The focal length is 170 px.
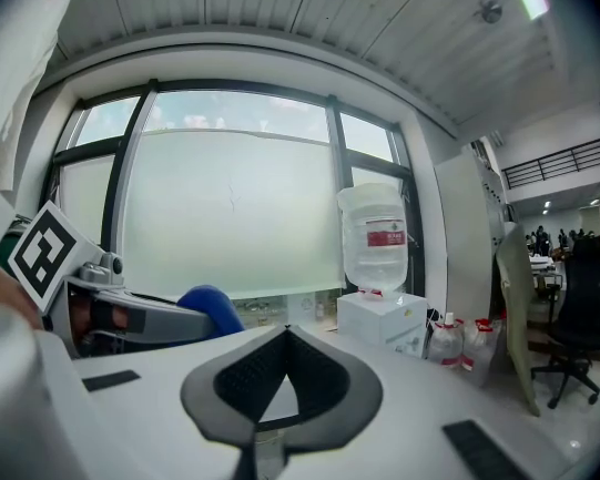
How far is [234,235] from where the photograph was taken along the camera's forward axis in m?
1.044

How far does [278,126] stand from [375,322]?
1465mm

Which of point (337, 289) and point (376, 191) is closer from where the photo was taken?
point (376, 191)

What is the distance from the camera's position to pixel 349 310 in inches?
25.55

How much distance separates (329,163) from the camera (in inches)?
52.56

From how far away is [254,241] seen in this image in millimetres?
1083

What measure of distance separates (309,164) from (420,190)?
118.1 cm

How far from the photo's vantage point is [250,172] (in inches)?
43.85

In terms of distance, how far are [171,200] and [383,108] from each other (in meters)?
2.162

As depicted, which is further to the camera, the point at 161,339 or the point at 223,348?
the point at 161,339

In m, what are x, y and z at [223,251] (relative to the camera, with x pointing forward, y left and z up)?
(1.013, 0.492, -0.070)

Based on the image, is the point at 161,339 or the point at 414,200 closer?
the point at 161,339

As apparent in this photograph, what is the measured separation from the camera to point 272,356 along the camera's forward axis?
8.8cm

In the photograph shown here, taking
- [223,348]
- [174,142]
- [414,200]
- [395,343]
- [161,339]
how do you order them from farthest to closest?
[414,200]
[174,142]
[395,343]
[161,339]
[223,348]

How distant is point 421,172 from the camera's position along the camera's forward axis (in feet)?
4.774

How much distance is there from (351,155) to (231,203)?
1055mm

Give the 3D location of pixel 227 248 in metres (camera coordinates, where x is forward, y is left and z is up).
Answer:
(1.023, 0.465, -0.056)

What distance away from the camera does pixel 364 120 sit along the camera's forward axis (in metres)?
1.567

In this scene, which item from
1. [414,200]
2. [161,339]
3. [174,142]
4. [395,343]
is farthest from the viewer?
[414,200]

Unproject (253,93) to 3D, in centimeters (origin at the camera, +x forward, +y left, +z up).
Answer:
(119.1, 39.7, 131.3)

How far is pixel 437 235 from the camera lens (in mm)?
1345

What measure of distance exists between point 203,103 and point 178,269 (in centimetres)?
134.4

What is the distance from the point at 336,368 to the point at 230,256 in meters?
1.068
